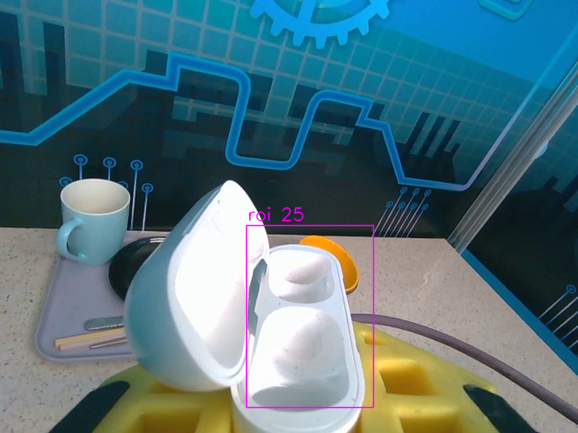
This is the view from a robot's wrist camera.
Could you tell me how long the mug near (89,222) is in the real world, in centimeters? Roughly 12.0 cm at its longest.
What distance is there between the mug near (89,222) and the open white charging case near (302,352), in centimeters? About 45.5 cm apart.
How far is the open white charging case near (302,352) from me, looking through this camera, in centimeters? Looks like 6.8 cm.
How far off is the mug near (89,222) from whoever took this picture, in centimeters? The depth is 44.4 cm.
